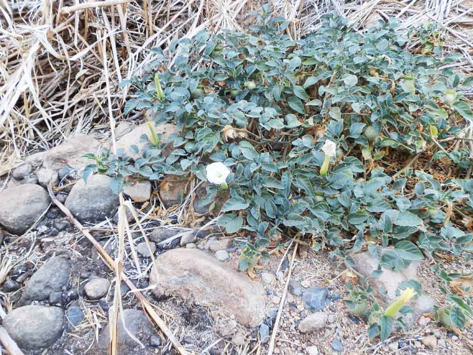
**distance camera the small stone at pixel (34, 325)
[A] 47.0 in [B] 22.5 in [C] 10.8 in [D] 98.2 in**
A

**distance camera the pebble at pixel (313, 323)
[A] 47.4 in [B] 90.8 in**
A

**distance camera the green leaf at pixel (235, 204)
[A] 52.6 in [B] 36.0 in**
A

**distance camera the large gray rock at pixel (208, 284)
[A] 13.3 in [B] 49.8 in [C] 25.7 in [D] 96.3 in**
B

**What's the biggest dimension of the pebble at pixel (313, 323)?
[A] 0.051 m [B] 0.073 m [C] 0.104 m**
B

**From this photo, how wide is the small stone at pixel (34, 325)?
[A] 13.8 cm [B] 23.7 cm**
A

